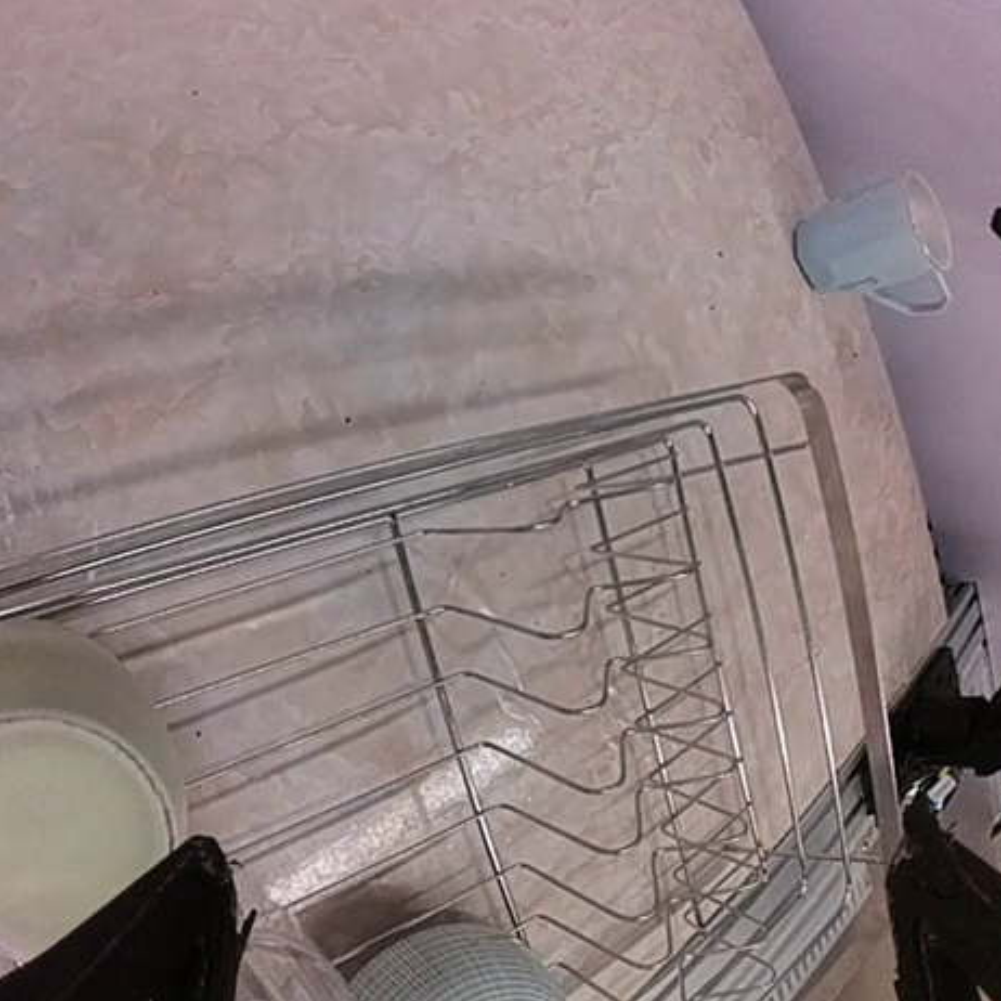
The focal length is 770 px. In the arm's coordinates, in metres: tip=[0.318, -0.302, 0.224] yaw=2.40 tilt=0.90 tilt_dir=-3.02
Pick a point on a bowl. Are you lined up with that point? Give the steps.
Bowl: pixel (458, 971)
Where the gripper would land if lowered vertically: (196, 725)
Gap right in the image ≈ 0.084 m
Gap up in the image ≈ -0.098 m
Image right, in the arm's axes = (cos(yaw), sin(yaw)) = (cos(2.40), sin(2.40)) = (-0.737, 0.675)
Image up, in the arm's axes = (-sin(yaw), cos(yaw)) = (-0.675, -0.737)
Move = gap right × image right + gap up × image up = 0.084 × (-0.737, 0.675) + (-0.098) × (-0.675, -0.737) = (0.004, 0.129) m
New position = tip + move = (0.318, -0.302) + (0.004, 0.129) = (0.322, -0.173) m
Length of the move = √(0.004² + 0.129²) = 0.129 m
Lined up (within 0.02 m)? 0.129 ≥ 0.02, so no
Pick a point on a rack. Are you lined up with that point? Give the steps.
Rack: pixel (508, 679)
Where the gripper would land if lowered vertically: (196, 725)
Gap right in the image ≈ 0.145 m
Gap up in the image ≈ 0.016 m
Image right, in the arm's axes = (cos(yaw), sin(yaw)) = (cos(2.40), sin(2.40)) = (-0.737, 0.675)
Image up, in the arm's axes = (-sin(yaw), cos(yaw)) = (-0.675, -0.737)
Move = gap right × image right + gap up × image up = 0.145 × (-0.737, 0.675) + 0.016 × (-0.675, -0.737) = (-0.118, 0.086) m
New position = tip + move = (0.318, -0.302) + (-0.118, 0.086) = (0.200, -0.216) m
Length of the move = √((-0.118)² + 0.086²) = 0.146 m
Lined up (within 0.02 m)? 0.146 ≥ 0.02, so no
